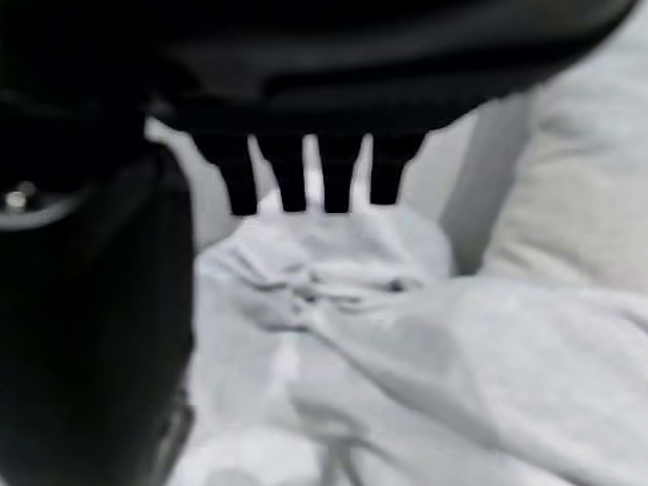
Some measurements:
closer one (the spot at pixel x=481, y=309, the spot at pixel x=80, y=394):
spot at pixel x=80, y=394
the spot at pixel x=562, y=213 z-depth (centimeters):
24.2
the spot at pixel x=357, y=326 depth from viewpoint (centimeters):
28.6
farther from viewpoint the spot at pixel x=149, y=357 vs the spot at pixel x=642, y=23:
spot at pixel x=642, y=23
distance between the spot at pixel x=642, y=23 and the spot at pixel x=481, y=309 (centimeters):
19.4
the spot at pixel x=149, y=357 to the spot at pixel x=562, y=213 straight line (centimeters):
24.7
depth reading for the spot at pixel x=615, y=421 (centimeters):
20.1
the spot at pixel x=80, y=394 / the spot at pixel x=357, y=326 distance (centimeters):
23.1
